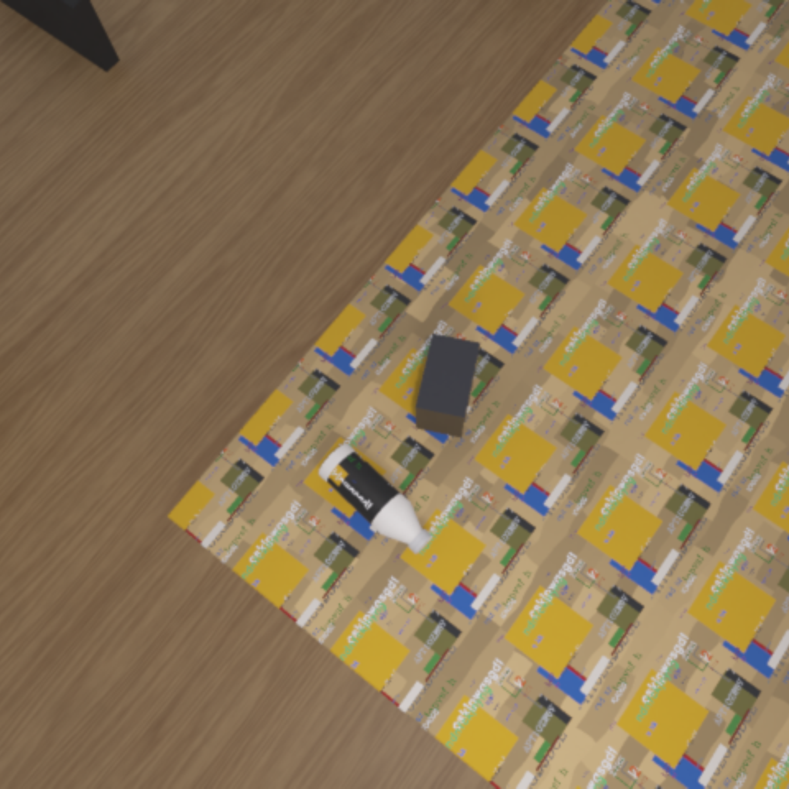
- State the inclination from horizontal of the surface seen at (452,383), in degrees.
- 0 degrees.
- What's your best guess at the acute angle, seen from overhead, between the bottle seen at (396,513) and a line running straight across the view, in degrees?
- 44 degrees.
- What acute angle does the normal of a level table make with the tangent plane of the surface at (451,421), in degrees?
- 1 degree.
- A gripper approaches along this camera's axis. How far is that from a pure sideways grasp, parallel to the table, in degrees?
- 71 degrees.
